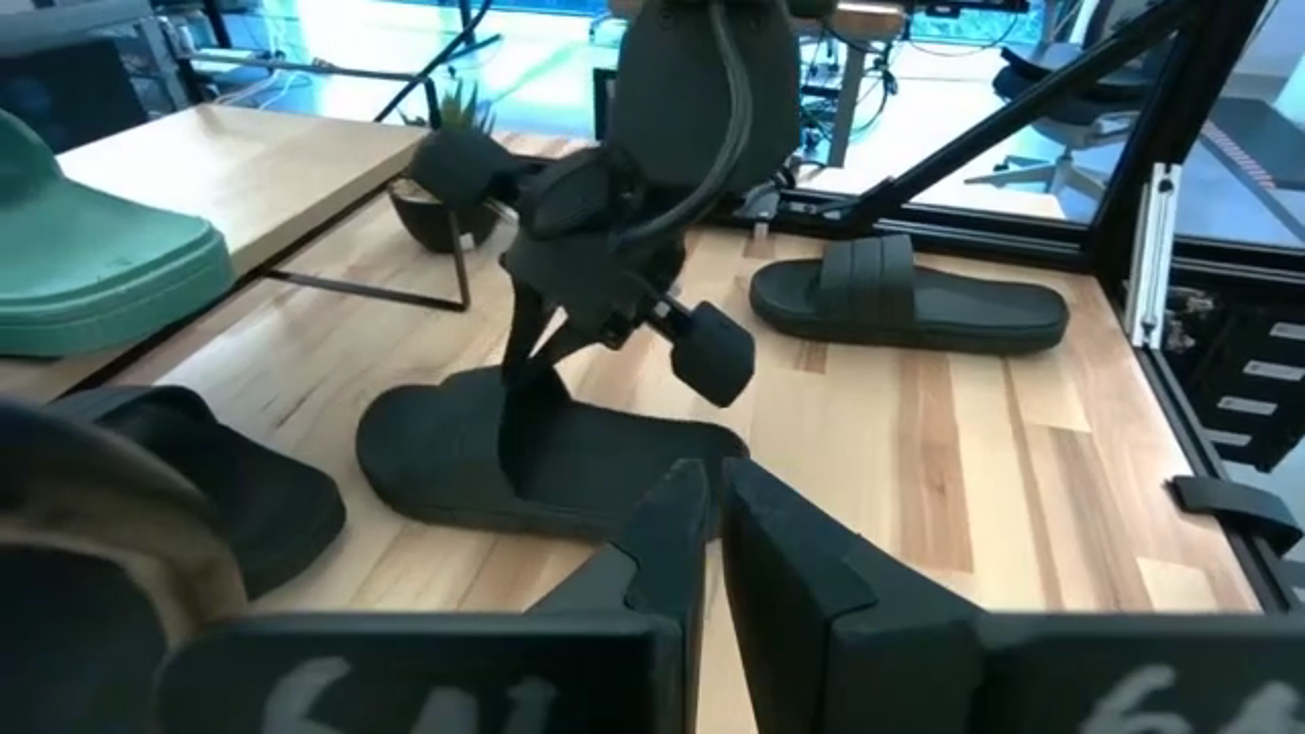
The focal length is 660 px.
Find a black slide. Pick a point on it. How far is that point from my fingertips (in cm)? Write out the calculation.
Where the fingertips would meet: pixel (718, 488), depth: about 11.0 cm
Black slide: pixel (859, 296), depth: about 49.3 cm
Ahead = object depth - fingertip depth = 49.3 - 11.0 = 38.3 cm
Right of the fingertips: about 14.1 cm
Down from the fingertips: about -7.6 cm
Total distance = sqrt(ahead^2 + right^2 + down^2) = sqrt(38.3^2 + 14.1^2 + (-7.6)^2) = 41.5 cm
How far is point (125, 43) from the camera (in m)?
3.015
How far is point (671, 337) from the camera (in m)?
0.320
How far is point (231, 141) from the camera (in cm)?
43.2
